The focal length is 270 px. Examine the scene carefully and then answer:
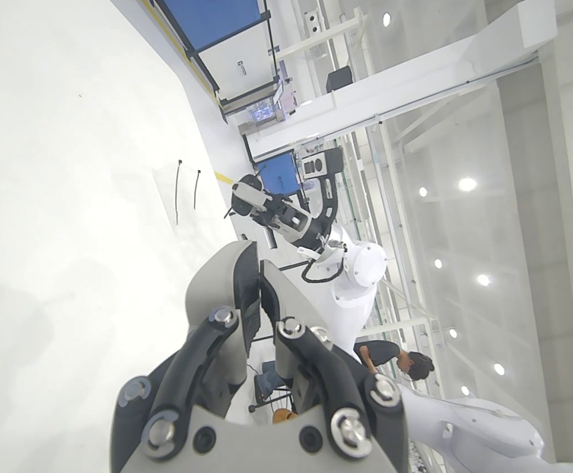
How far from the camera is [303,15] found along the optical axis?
4272 mm

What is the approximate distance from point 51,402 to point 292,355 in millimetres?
188

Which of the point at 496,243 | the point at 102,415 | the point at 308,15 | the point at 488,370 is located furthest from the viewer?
the point at 308,15

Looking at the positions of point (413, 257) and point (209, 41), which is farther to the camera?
point (413, 257)

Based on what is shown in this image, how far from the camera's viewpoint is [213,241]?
1.761 feet

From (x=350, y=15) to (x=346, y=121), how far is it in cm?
225.8

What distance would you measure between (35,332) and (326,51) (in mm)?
5463

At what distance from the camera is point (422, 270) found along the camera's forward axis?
472.4 cm

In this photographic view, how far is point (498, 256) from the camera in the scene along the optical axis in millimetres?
3285

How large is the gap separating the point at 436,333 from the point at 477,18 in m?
4.395

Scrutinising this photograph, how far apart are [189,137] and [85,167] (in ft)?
1.231

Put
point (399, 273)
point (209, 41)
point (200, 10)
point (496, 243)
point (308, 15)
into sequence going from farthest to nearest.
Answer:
point (399, 273) > point (308, 15) > point (496, 243) > point (209, 41) > point (200, 10)

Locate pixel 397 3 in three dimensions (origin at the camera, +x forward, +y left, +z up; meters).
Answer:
(3.641, -1.399, 2.983)

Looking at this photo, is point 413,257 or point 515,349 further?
point 413,257

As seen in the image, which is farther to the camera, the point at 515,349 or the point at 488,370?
the point at 488,370

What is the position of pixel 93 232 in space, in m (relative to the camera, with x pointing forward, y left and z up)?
(0.227, 0.188, 0.005)

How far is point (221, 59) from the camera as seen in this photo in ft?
9.727

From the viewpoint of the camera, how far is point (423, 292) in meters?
4.828

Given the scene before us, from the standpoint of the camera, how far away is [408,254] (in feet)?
15.811

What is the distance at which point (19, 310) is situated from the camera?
0.471 feet

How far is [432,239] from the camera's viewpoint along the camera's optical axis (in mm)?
4327

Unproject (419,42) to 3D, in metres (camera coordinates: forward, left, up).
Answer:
(3.497, -1.613, 2.378)

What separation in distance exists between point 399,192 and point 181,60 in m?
3.896
